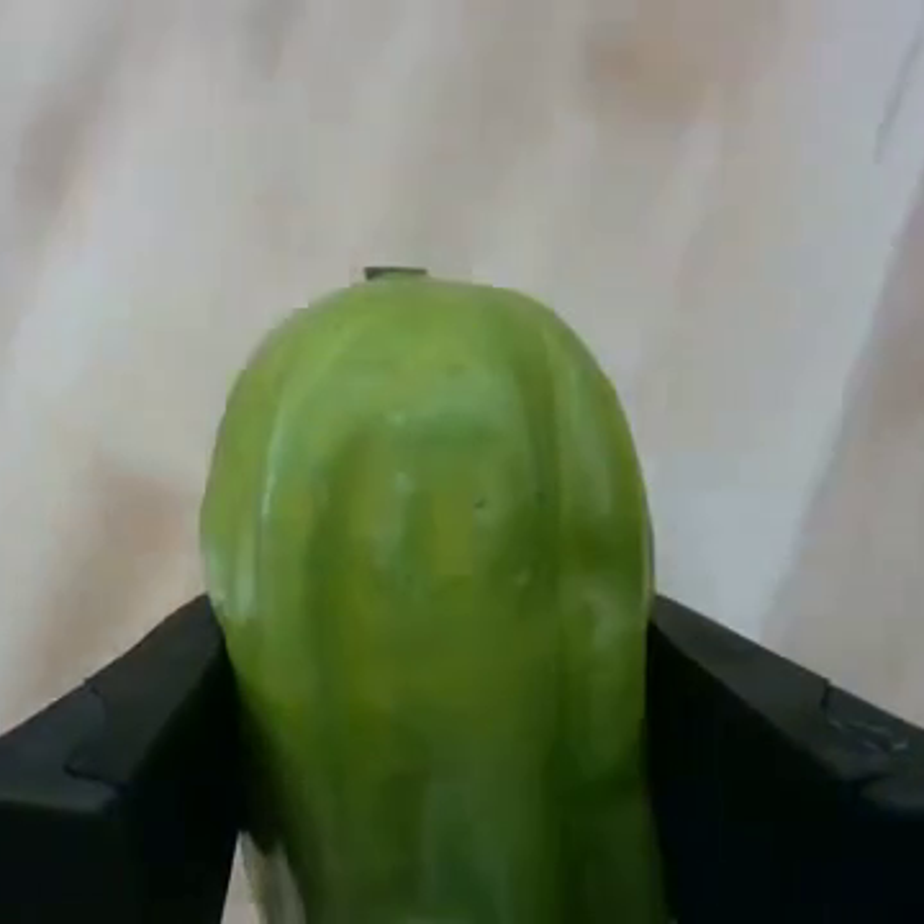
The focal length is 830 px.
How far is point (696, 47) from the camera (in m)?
0.217
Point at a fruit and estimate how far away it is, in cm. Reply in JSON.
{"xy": [427, 527], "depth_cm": 7.4}
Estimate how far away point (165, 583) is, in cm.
23.0
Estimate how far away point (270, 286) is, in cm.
23.6
